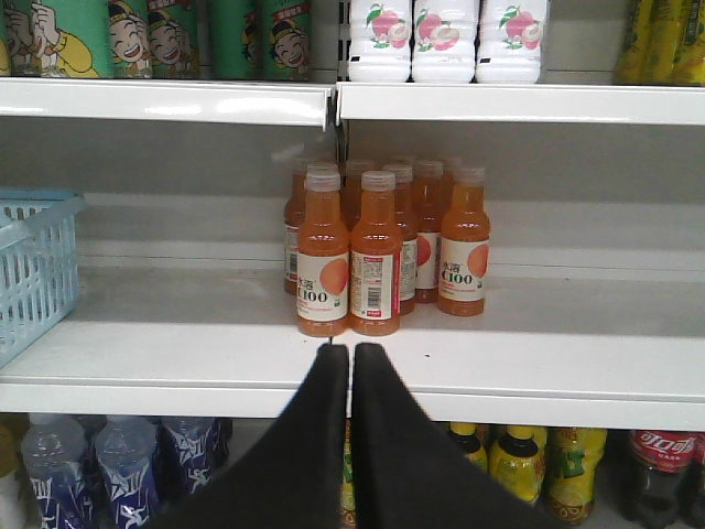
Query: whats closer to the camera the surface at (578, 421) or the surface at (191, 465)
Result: surface at (578, 421)
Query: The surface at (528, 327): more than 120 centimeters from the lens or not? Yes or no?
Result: No
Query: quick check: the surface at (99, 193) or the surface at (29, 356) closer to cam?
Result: surface at (29, 356)
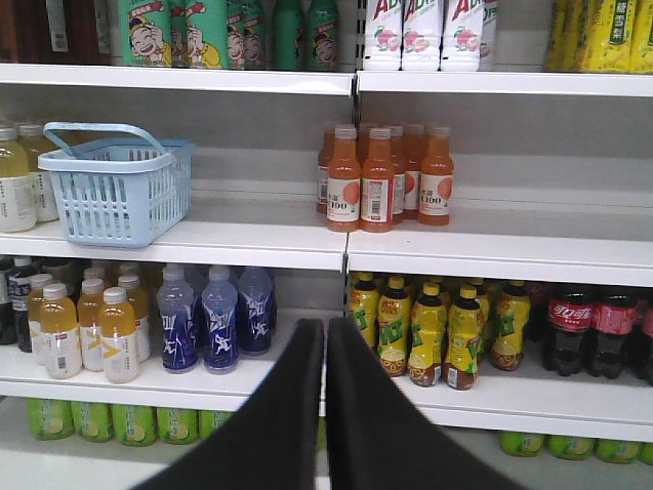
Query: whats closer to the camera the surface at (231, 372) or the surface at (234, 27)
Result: surface at (234, 27)
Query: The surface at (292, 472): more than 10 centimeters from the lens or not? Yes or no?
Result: No
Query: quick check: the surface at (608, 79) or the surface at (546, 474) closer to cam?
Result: surface at (608, 79)
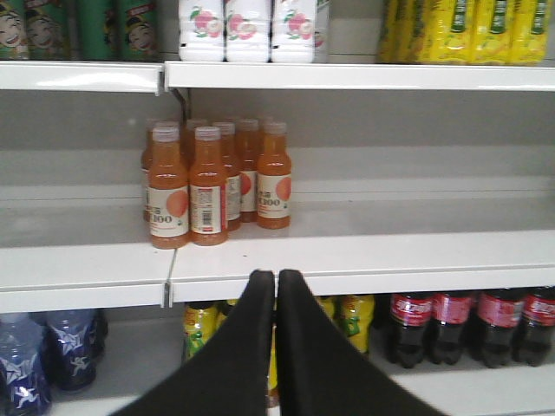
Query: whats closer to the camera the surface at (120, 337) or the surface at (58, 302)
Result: surface at (58, 302)
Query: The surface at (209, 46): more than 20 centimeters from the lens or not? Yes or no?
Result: Yes
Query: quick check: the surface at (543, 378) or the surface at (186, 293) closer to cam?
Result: surface at (186, 293)
